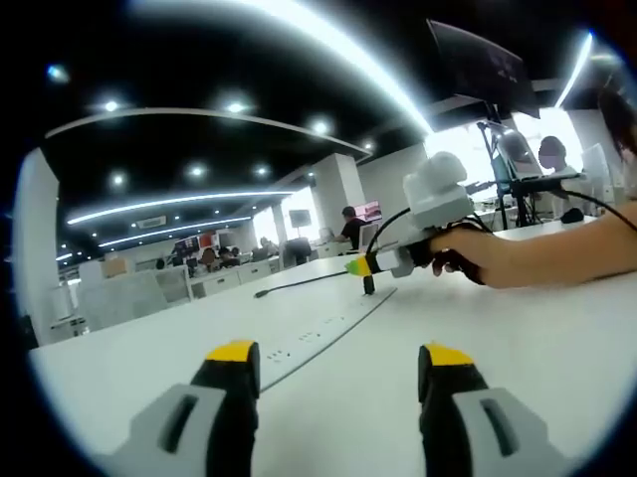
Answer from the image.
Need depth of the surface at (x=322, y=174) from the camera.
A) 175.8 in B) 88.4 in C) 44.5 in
A

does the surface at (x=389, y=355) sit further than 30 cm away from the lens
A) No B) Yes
A

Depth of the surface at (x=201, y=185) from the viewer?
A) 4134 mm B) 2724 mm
A

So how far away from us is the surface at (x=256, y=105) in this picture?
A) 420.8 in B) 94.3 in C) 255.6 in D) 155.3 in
B

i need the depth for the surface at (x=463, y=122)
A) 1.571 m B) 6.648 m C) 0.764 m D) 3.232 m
D

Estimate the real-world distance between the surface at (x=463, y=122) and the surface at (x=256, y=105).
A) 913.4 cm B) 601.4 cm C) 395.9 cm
C

